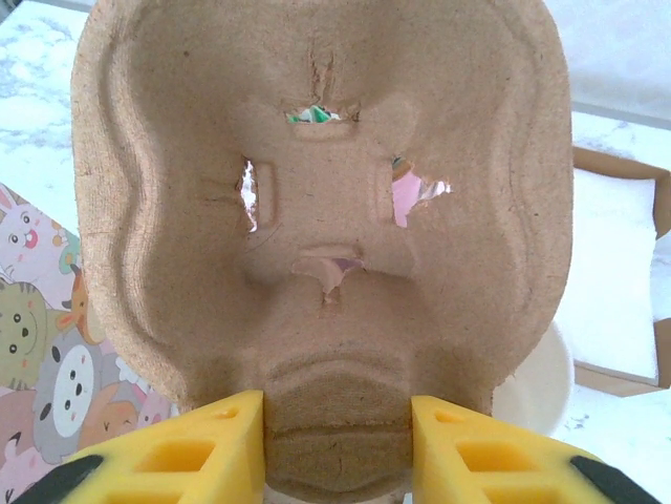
Need to know the nearer one: the carrier seen at (325, 210) or the brown-rimmed tray seen at (619, 273). carrier
Which is closer to the camera if you compare point (201, 341) and point (542, 448)? point (542, 448)
What's the distance between the brown-rimmed tray seen at (619, 273) and the carrier seen at (325, 210) in cm? Leave out the unit. 34.3
If I'm looking through this camera, how far away is point (381, 140) in cm? Leave out the unit. 11.6
